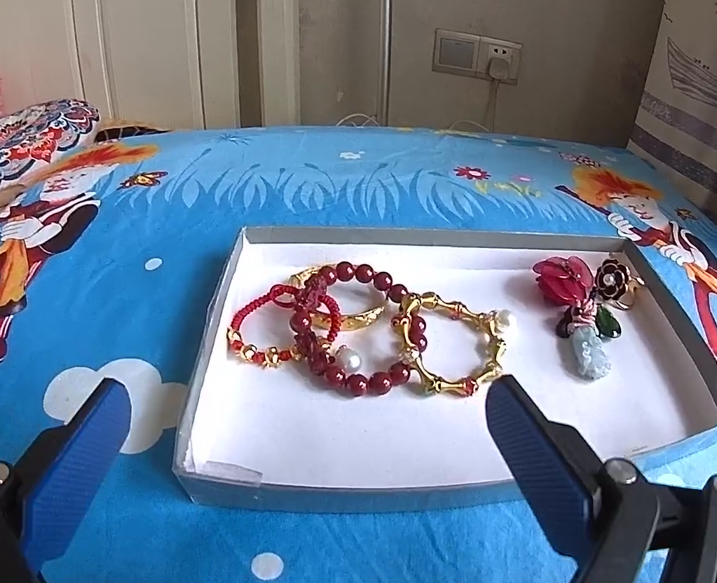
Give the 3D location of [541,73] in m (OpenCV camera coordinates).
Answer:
(0.374, -0.418, 0.723)

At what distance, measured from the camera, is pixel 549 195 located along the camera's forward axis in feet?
1.317

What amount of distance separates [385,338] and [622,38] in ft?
2.778

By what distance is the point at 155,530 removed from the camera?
147 mm

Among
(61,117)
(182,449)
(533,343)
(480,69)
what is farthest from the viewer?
(480,69)

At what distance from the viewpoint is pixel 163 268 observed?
275mm

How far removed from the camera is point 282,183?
0.374m

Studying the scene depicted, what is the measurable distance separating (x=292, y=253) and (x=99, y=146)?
0.337 metres

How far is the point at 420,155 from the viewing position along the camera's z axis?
443mm

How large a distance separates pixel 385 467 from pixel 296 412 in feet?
0.163

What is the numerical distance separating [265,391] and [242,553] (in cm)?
8.3

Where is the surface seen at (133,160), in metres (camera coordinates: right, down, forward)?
(-0.230, -0.133, 0.387)

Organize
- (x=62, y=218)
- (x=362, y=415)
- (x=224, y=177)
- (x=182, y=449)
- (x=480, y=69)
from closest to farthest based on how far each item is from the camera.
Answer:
(x=182, y=449)
(x=362, y=415)
(x=62, y=218)
(x=224, y=177)
(x=480, y=69)

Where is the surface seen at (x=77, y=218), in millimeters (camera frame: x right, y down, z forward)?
(-240, -60, 311)

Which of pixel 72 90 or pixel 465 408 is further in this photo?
pixel 72 90

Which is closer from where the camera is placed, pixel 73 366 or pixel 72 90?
pixel 73 366

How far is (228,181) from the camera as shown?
37.4cm

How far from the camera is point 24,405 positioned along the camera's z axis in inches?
7.00

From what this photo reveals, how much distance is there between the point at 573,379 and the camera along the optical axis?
0.223m

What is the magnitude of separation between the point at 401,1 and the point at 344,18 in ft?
0.377

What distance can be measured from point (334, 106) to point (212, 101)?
0.250 meters

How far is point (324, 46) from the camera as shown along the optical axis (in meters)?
0.733

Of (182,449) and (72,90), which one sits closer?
(182,449)
